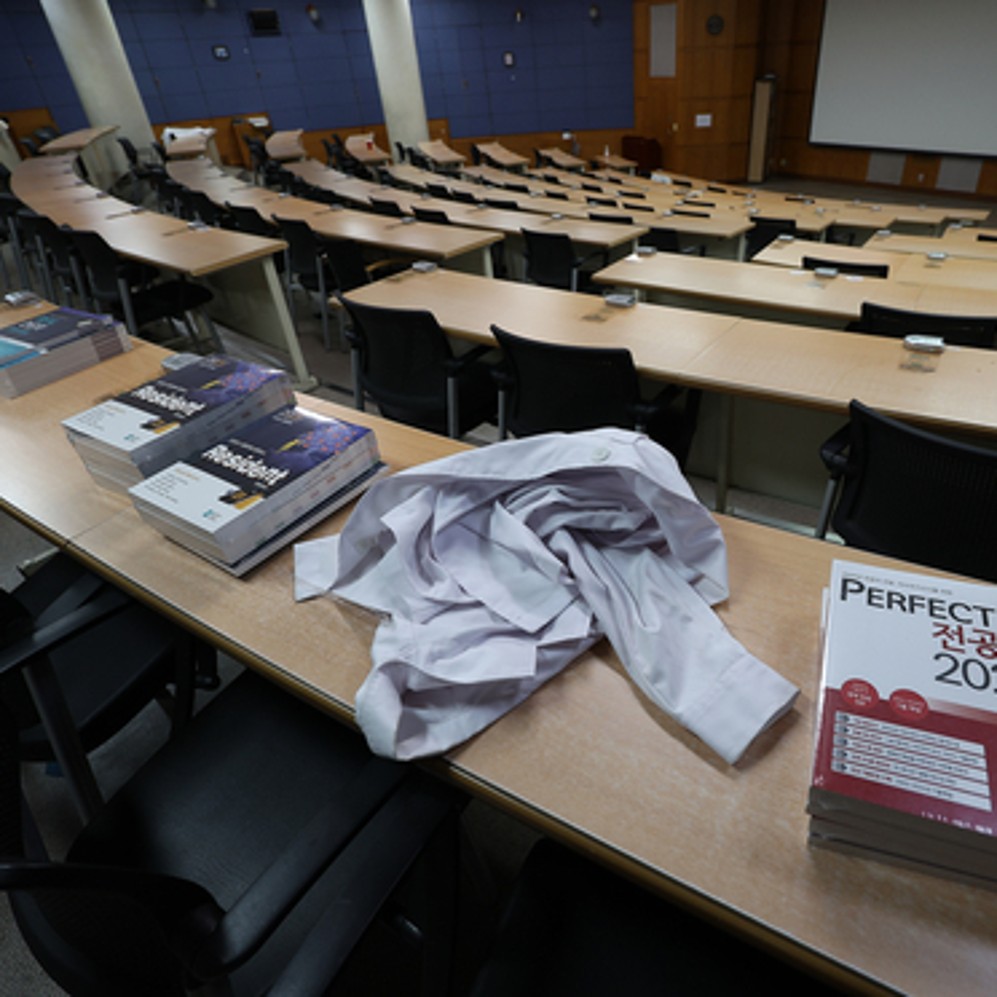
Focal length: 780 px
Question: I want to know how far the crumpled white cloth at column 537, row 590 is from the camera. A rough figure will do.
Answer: 34 inches

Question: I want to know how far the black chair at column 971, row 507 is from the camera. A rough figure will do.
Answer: 45 inches

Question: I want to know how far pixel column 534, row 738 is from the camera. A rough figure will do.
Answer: 30 inches

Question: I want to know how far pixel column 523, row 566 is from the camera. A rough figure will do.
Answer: 35 inches

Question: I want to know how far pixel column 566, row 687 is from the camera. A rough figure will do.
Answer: 32 inches

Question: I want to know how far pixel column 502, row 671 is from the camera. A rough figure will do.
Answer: 31 inches

